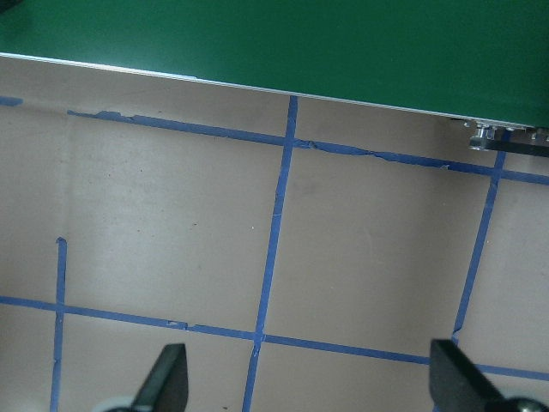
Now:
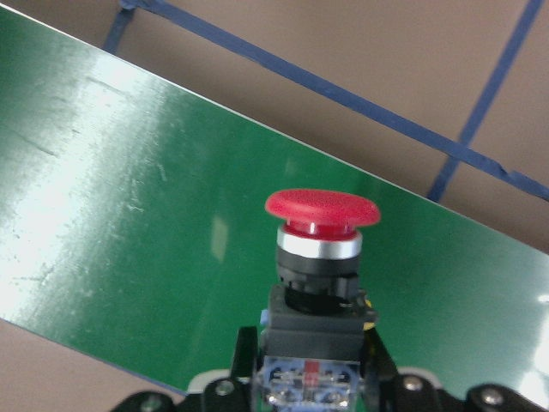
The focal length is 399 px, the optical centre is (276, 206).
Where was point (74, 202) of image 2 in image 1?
out of view
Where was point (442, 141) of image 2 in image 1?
out of view
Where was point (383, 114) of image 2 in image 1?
out of view
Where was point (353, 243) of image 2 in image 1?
out of view
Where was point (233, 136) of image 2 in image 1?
out of view
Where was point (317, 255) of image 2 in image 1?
out of view
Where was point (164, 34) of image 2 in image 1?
out of view
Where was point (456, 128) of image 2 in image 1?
out of view
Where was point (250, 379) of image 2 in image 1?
on the gripper
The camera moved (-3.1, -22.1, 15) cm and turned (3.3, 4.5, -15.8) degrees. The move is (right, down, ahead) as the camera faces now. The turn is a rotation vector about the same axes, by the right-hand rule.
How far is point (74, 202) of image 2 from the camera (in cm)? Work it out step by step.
Same point in image 1: out of view, so can't triangulate
Depth by eye ≈ 20.7 cm
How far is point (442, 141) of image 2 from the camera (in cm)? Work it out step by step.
Same point in image 1: out of view, so can't triangulate
Depth by eye ≈ 27.8 cm
